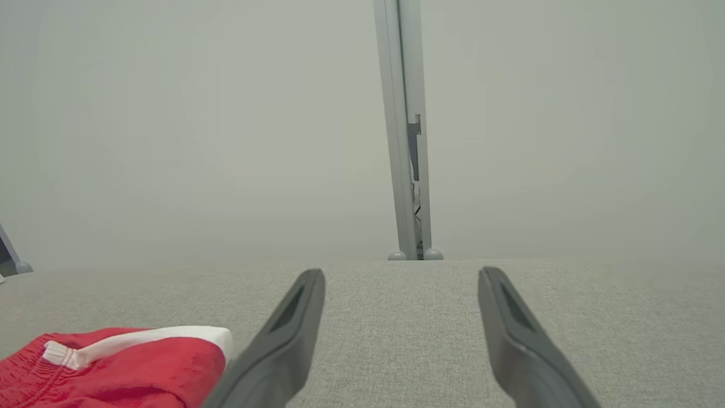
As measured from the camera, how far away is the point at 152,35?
739 mm

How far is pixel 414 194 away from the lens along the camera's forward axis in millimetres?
740

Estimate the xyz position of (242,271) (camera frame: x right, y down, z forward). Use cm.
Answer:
(-15.2, 8.6, 48.8)

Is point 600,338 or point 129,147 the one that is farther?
point 129,147

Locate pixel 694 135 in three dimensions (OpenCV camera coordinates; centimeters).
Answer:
(53.9, -11.4, 58.2)

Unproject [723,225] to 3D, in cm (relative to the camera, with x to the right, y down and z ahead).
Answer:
(63.8, 3.4, 61.1)

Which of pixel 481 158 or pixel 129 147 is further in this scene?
pixel 129 147

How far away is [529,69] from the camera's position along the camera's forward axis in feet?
2.019

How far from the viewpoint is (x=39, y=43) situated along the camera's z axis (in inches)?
31.17

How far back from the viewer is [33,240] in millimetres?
980

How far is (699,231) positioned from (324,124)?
705mm

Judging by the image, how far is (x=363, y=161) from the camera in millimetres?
728

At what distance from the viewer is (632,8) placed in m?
0.554

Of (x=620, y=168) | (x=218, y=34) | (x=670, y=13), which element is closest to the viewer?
(x=670, y=13)

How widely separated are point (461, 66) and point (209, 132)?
48.4cm

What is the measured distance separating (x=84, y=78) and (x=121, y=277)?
484 mm

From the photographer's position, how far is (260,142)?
76.1 cm

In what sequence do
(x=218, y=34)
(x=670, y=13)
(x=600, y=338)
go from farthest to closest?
(x=218, y=34), (x=670, y=13), (x=600, y=338)

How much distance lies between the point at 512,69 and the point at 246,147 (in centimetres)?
50.0

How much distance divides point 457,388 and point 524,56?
0.549 m

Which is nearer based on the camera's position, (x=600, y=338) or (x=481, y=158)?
(x=600, y=338)

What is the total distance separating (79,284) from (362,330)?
0.421m

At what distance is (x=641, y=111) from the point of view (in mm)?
592
